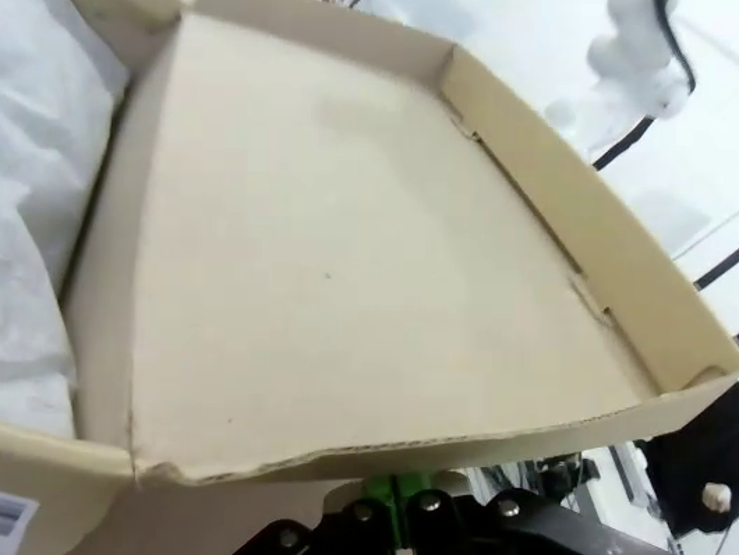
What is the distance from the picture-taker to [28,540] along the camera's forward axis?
0.106 m

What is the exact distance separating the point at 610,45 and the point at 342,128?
752 millimetres

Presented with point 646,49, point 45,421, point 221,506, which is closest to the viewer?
point 45,421

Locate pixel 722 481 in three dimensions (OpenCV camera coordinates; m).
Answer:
(1.131, 0.631, 1.233)

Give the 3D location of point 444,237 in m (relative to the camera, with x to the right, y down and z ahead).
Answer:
(0.039, -0.021, 0.258)

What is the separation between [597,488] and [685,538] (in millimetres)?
867

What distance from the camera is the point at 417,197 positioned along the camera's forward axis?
0.899 feet

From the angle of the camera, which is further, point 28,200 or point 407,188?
point 407,188

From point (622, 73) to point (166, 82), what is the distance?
82.1cm

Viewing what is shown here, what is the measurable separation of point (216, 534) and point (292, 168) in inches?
7.49

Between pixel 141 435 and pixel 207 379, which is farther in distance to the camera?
pixel 207 379

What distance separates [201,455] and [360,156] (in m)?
0.199

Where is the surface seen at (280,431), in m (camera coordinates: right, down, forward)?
(-0.025, 0.044, 0.137)

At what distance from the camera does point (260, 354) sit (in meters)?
0.157

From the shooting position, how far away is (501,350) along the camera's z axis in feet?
0.697

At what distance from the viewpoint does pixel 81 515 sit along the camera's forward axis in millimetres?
102

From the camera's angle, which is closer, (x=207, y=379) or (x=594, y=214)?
(x=207, y=379)

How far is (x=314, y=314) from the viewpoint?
0.181 metres

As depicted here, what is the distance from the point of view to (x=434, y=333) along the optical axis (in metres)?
0.202

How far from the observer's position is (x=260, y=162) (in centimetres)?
23.2

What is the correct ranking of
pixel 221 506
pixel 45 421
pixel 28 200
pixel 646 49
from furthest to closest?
pixel 646 49, pixel 221 506, pixel 28 200, pixel 45 421

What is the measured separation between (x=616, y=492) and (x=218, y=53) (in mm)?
1060

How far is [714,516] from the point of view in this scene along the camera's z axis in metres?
1.207
